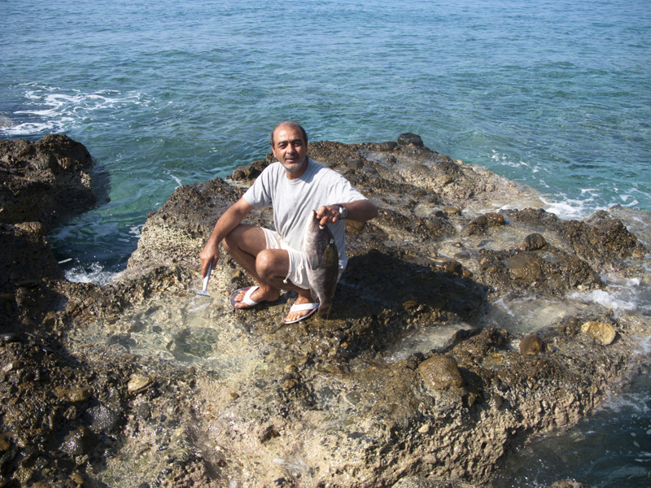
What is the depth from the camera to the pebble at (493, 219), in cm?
629.3
